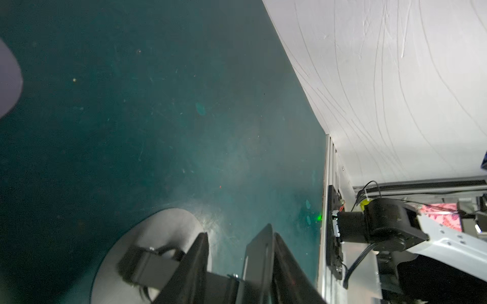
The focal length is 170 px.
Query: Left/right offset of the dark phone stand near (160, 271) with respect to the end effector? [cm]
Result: left: 5.1 centimetres
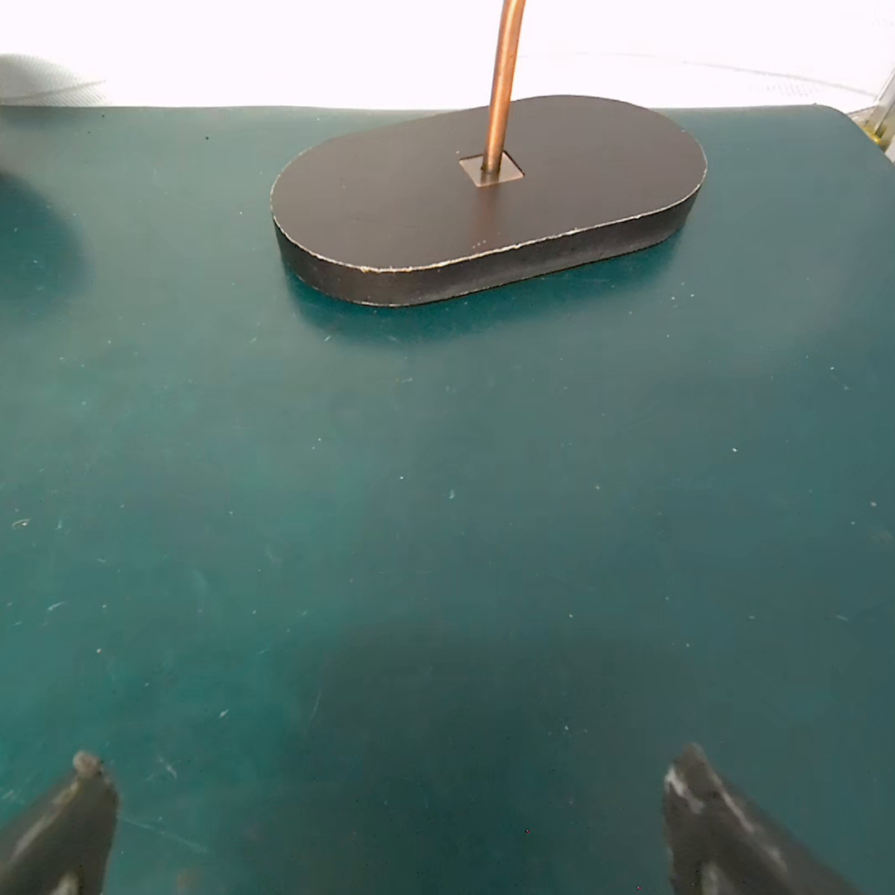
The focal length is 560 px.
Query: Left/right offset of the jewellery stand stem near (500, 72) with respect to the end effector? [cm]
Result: right: 4.5 centimetres
